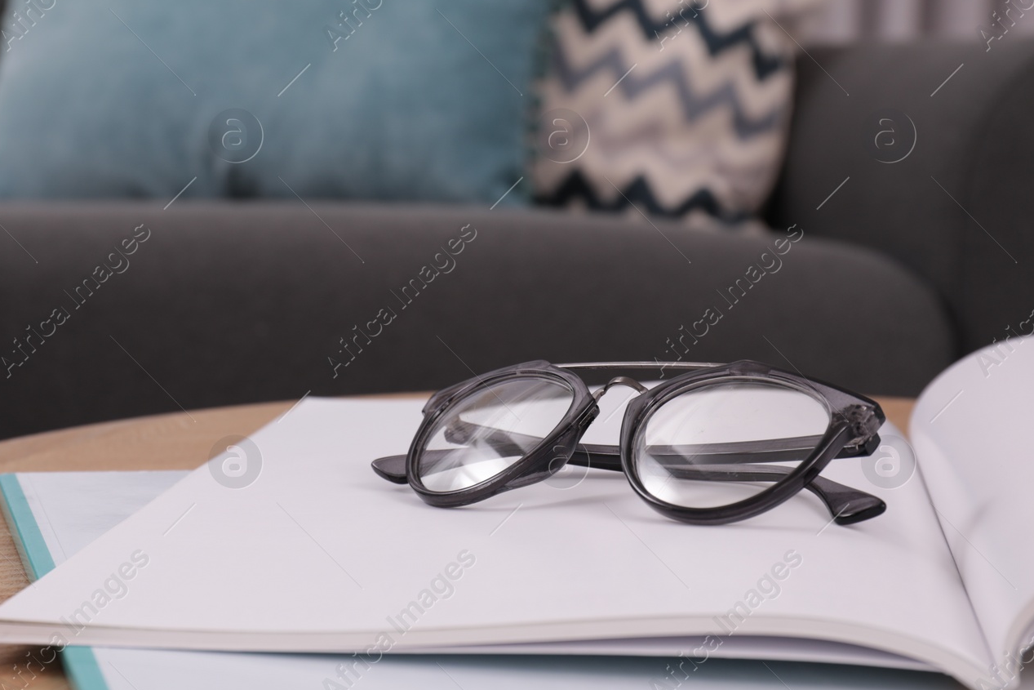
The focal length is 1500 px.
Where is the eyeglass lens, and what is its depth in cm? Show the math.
Pixel: (727, 441)
Endpoints: (636, 467), (827, 412)
Size in pixels = √((827 - 636)² + (467 - 412)²) = 199 px
True size ≈ 5.4 cm
Distance from the camera = focal length · true size / size in pixels = 1500 · 5.4 / 199 = 40.7 cm
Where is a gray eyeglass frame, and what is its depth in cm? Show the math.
Pixel: (646, 399)
Endpoints: (379, 458), (877, 447)
Size in pixels = √((877 - 379)² + (458 - 447)²) = 498 px
True size ≈ 13.8 cm
Distance from the camera = focal length · true size / size in pixels = 1500 · 13.8 / 498 = 41.6 cm
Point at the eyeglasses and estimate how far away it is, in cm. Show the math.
Pixel: (658, 447)
Endpoints: (379, 458), (877, 442)
Size in pixels = √((877 - 379)² + (458 - 442)²) = 498 px
True size ≈ 13.9 cm
Distance from the camera = focal length · true size / size in pixels = 1500 · 13.9 / 498 = 41.9 cm
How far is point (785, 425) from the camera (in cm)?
41.0
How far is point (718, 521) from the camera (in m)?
0.387
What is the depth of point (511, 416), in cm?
44.5
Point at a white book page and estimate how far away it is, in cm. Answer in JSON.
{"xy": [481, 563], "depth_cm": 36.6}
